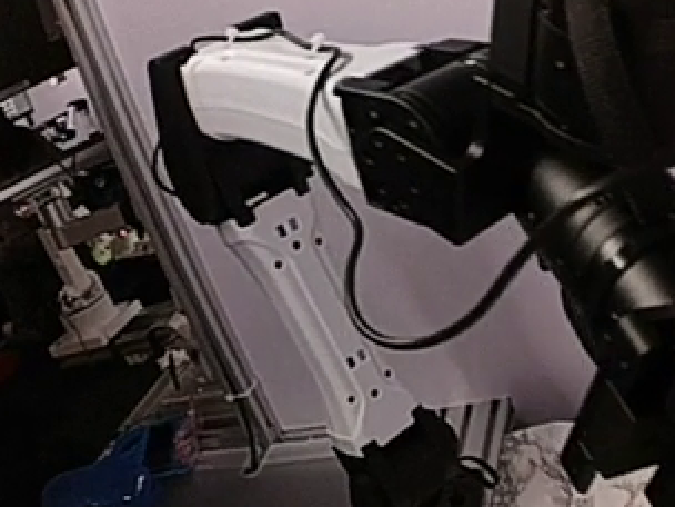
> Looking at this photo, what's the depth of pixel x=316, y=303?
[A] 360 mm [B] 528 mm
B
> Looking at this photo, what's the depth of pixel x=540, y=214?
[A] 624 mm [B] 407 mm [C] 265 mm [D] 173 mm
C
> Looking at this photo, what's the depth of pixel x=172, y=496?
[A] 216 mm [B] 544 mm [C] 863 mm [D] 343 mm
C
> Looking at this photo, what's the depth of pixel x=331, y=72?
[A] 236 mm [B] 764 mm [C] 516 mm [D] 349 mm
D
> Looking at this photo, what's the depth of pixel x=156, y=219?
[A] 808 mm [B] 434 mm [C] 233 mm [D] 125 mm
A
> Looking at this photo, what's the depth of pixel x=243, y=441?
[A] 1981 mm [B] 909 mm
B
